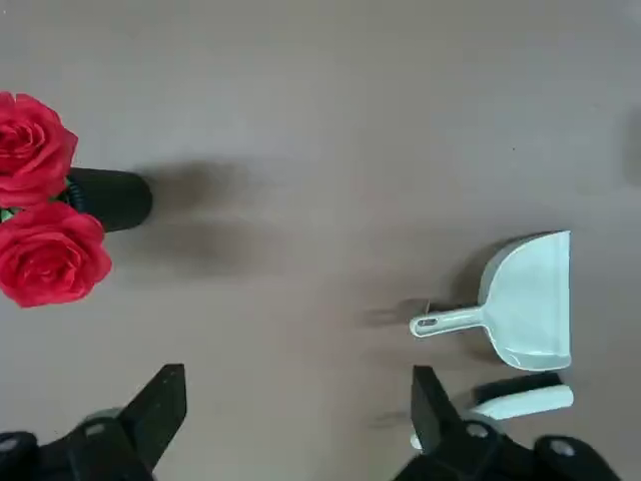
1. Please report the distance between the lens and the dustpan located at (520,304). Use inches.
Roughly 25.3 in.
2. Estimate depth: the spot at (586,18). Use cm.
Estimated at 59.6 cm.
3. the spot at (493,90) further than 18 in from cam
yes
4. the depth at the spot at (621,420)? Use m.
Roughly 0.687 m.
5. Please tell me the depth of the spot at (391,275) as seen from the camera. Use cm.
Roughly 66.1 cm from the viewpoint.
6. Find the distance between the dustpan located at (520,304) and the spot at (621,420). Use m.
0.299 m or so.
